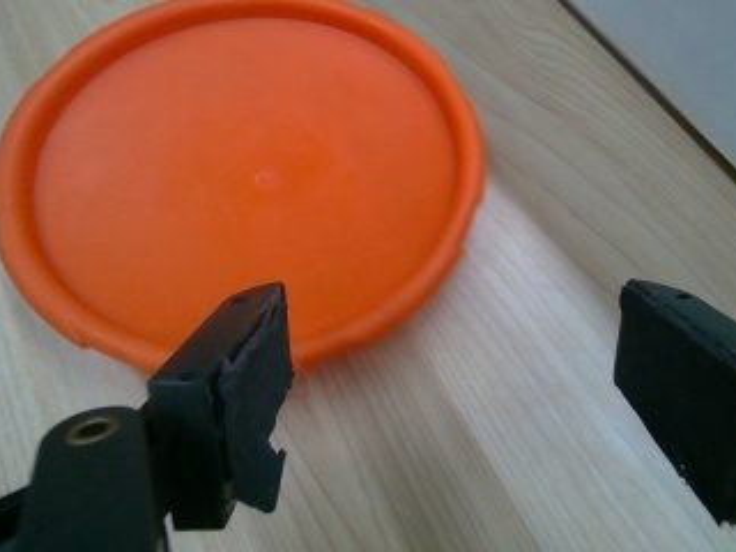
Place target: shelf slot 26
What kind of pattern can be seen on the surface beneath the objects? The surface has a light wood-grain pattern.
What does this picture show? A round orange object with a raised rim sits on a light wood-grain surface, with the two dark jaws of a gripper in the foreground.
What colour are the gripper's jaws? The gripper's jaws are black.
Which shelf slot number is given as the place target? The place target is shelf slot 26.
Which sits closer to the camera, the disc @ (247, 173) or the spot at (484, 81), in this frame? The disc @ (247, 173)
